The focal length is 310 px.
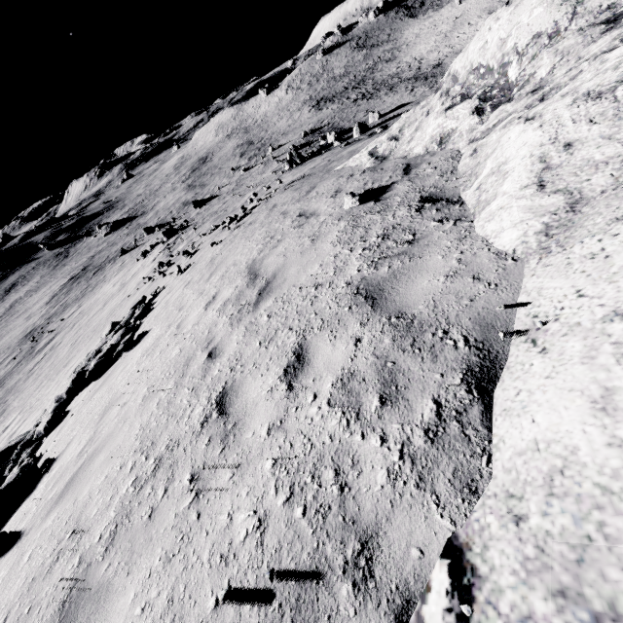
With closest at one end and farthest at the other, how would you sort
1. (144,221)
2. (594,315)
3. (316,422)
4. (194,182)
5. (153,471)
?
1. (594,315)
2. (316,422)
3. (153,471)
4. (144,221)
5. (194,182)

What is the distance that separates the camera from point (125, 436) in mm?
4562

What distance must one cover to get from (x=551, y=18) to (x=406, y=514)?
7852mm

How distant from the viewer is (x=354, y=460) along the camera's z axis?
2203 mm

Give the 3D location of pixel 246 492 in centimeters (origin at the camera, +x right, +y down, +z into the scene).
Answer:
(-53, 148, 256)

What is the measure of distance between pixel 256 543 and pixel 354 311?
2277 mm

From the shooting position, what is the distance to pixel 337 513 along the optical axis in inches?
79.0

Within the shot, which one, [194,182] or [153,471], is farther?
[194,182]

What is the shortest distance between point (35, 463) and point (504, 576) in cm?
818

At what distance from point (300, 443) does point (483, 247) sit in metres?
2.61

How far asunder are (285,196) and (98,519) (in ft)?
35.4

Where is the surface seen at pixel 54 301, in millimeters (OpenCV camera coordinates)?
(-39190, -1562, 47594)

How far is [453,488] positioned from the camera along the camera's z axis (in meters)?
1.77

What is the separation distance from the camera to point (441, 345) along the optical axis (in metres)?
2.53

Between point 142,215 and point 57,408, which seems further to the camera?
point 142,215

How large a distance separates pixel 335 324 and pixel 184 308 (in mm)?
5972

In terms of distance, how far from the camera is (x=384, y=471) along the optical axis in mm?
2041

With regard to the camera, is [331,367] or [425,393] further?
[331,367]

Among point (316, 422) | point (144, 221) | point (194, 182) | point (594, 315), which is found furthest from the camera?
point (194, 182)

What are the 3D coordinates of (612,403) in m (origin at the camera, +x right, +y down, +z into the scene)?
(1.44, 0.44, 1.49)

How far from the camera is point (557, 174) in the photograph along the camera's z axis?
3.04 m

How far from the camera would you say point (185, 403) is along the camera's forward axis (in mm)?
4242

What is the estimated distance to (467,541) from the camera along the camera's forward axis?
1.54 m
